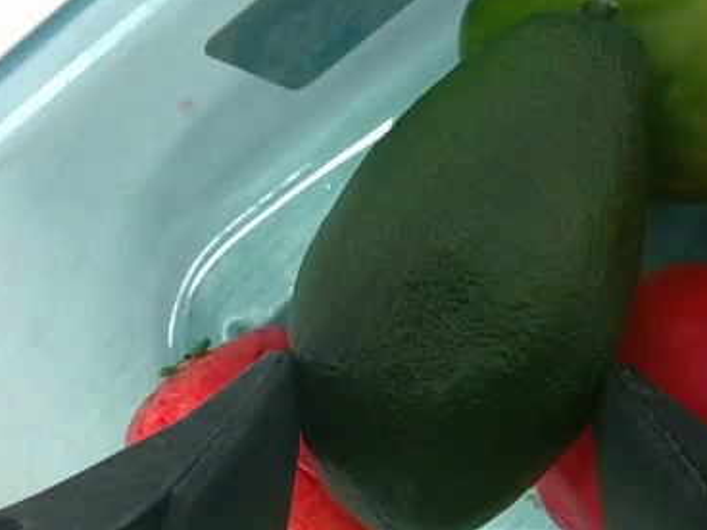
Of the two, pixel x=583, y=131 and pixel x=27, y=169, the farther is pixel x=27, y=169.
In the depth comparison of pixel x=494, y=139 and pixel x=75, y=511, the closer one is pixel x=75, y=511.
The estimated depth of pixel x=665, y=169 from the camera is 166 mm.
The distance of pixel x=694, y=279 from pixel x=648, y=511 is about 76 mm.
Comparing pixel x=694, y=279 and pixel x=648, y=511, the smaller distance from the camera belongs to pixel x=648, y=511.
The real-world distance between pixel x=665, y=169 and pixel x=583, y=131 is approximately 41 mm.
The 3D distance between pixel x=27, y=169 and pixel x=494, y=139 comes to 89 mm.
